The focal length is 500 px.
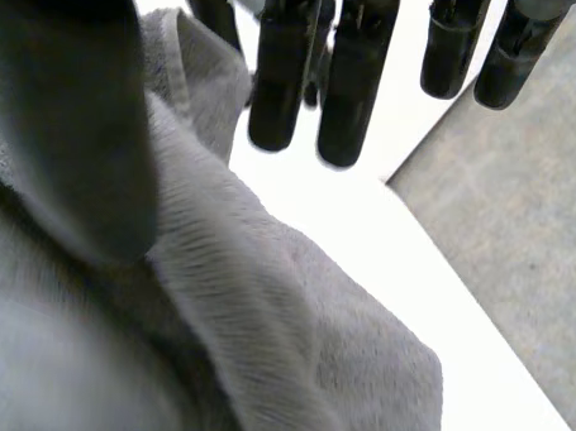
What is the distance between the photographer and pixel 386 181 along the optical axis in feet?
3.433

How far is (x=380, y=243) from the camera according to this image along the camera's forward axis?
69.7 cm

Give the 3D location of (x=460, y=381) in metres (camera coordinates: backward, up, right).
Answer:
(-0.523, -0.177, 0.184)

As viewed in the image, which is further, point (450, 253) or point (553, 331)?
point (450, 253)

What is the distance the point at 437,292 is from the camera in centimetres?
69.3

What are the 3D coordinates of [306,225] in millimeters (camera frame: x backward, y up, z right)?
(-582, -12, 22)

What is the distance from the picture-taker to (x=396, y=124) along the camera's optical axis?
37.32 inches

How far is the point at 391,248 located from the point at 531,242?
221 millimetres

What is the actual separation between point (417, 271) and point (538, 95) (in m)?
0.380

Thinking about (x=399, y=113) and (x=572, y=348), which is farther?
(x=399, y=113)

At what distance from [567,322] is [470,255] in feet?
0.638

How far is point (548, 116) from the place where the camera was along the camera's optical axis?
2.614 ft

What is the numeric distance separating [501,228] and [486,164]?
0.127 m

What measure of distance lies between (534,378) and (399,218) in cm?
33.5

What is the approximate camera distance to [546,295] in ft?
2.291

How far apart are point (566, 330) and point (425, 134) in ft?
1.521

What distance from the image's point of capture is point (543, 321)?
2.258ft

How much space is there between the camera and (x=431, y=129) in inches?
38.66

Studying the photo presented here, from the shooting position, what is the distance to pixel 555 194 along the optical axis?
74.2 centimetres

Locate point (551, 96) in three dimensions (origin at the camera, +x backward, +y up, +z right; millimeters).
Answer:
(-806, 192, 426)
